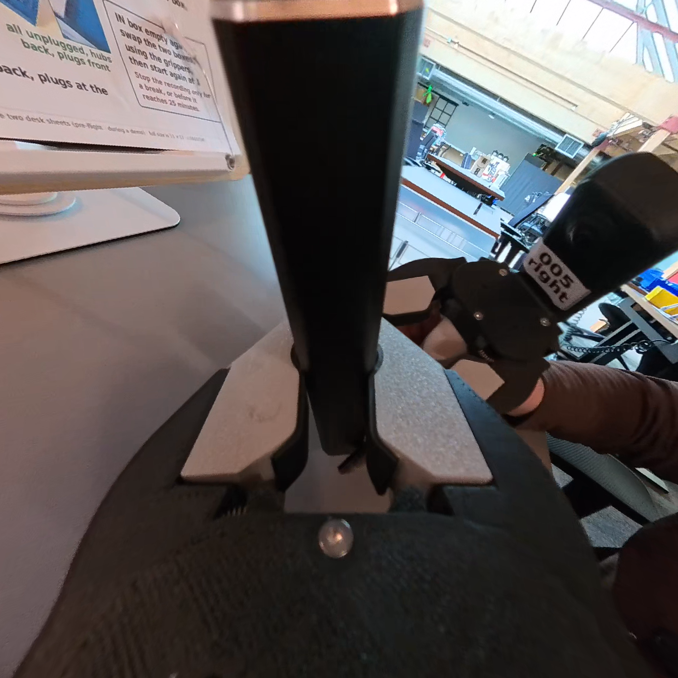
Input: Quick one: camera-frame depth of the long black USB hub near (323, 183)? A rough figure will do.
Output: The camera is 46 millimetres from the long black USB hub near (323, 183).
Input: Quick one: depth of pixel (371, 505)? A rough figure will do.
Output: The camera is 182 millimetres from pixel (371, 505).
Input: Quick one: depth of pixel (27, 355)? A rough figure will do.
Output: The camera is 163 millimetres from pixel (27, 355).
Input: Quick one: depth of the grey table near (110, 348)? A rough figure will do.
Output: The camera is 186 millimetres from the grey table near (110, 348).
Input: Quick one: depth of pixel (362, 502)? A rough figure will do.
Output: The camera is 181 millimetres from pixel (362, 502).
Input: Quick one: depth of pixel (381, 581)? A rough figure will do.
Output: The camera is 45 millimetres from pixel (381, 581).
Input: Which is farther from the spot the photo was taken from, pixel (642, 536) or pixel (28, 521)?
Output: My answer is pixel (642, 536).
